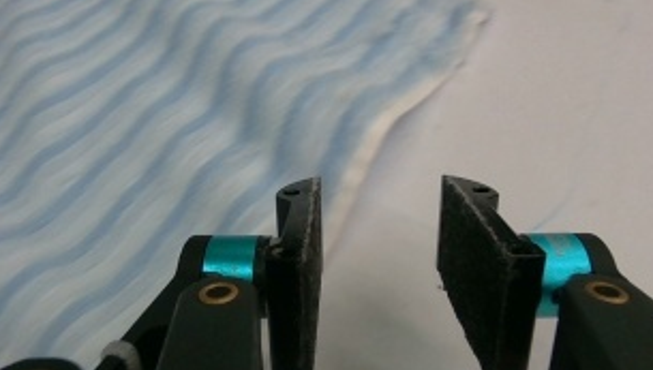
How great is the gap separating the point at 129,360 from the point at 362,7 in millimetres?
197

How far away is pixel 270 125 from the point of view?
176mm

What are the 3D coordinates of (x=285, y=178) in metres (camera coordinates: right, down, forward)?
(-0.014, -0.002, 0.161)

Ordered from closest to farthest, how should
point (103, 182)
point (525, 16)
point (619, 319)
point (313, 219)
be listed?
point (619, 319) → point (313, 219) → point (103, 182) → point (525, 16)

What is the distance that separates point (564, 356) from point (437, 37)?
0.547 ft

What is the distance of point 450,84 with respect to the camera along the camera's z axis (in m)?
0.187

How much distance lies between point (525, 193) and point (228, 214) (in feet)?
0.323

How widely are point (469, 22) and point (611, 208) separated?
0.106m

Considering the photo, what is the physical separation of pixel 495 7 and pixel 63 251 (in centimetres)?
20.6

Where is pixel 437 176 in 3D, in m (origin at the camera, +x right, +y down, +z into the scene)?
(0.038, -0.003, 0.159)

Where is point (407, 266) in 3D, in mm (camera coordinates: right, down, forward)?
(24, 24, 139)

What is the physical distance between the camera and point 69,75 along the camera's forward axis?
197mm

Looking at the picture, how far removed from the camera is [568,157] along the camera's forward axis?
0.163 m

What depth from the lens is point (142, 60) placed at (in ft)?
0.662

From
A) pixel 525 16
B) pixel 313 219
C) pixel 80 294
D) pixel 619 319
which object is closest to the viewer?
pixel 619 319

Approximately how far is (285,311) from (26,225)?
11.8 centimetres

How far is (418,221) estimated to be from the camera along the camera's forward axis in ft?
0.487

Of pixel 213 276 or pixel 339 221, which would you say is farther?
pixel 339 221

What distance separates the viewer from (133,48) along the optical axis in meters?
0.207

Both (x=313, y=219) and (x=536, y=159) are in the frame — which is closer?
(x=313, y=219)

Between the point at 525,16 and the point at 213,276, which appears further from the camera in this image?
the point at 525,16

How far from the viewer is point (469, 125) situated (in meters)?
0.173

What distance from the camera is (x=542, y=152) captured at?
16.4 centimetres
